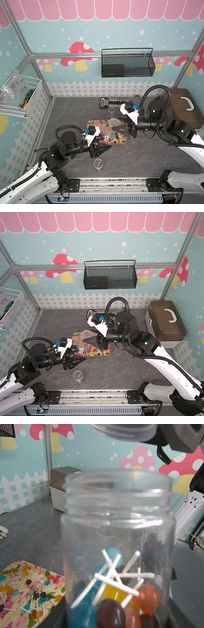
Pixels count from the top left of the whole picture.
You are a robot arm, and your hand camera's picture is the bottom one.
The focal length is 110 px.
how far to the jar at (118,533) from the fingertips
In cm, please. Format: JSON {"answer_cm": 5.9}
